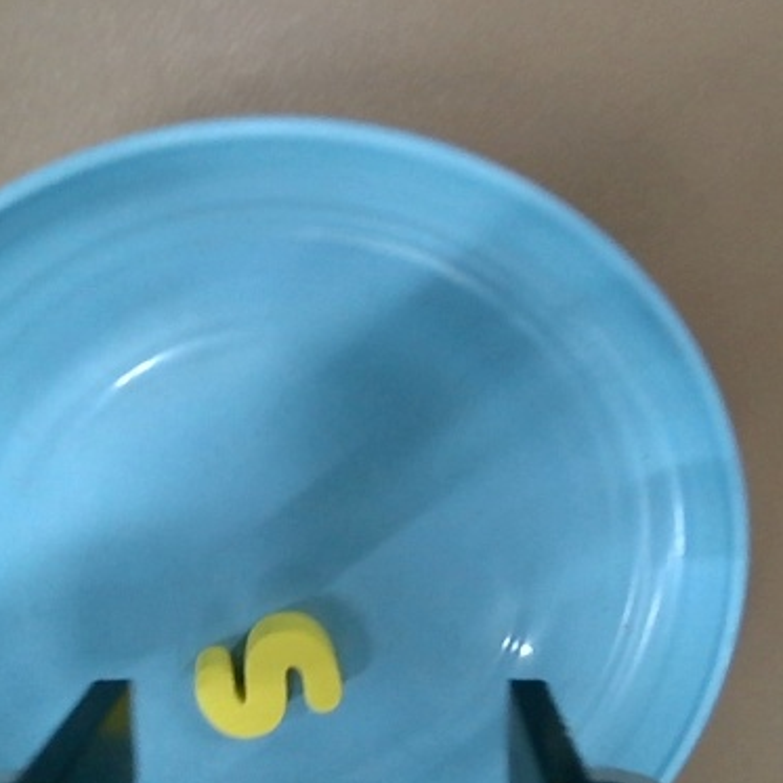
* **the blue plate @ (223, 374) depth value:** 17 centimetres.
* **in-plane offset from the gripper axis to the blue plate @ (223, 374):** 2 centimetres left; 7 centimetres up.
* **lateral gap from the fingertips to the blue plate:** 2 centimetres left.
